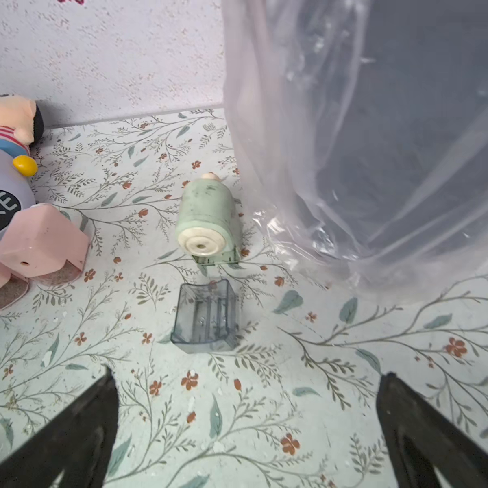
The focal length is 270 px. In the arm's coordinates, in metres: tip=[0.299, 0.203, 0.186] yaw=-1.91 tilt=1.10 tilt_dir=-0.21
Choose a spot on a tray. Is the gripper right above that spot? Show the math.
Tray: at (205, 316)
Spot straight below the gripper: (298, 428)
Gap right in the image: about -0.092 m
Gap up in the image: about 0.097 m
Image right, in the arm's axes = (cos(yaw), sin(yaw)) = (cos(-1.91), sin(-1.91)) = (-0.333, -0.943)
Image up, in the arm's axes = (-sin(yaw), cos(yaw)) = (0.943, -0.333)
Move = gap right * image right + gap up * image up = -0.092 * (-0.333, -0.943) + 0.097 * (0.943, -0.333) = (0.122, 0.054) m
New position = tip + move = (0.299, 0.203) + (0.122, 0.054) = (0.421, 0.257) m
Length of the move = sqrt(0.122^2 + 0.054^2) = 0.133 m
Lined up (within 0.02 m)? 0.133 >= 0.02, so no
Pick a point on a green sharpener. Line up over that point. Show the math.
Green sharpener: at (207, 216)
Spot straight below the gripper: (298, 428)
Gap right in the image: about -0.064 m
Gap up in the image: about 0.154 m
Image right, in the arm's axes = (cos(yaw), sin(yaw)) = (cos(-1.91), sin(-1.91)) = (-0.333, -0.943)
Image up, in the arm's axes = (-sin(yaw), cos(yaw)) = (0.943, -0.333)
Move = gap right * image right + gap up * image up = -0.064 * (-0.333, -0.943) + 0.154 * (0.943, -0.333) = (0.167, 0.009) m
New position = tip + move = (0.299, 0.203) + (0.167, 0.009) = (0.466, 0.212) m
Length of the move = sqrt(0.167^2 + 0.009^2) = 0.167 m
Lined up before moving (within 0.02 m)? 0.167 >= 0.02, so no
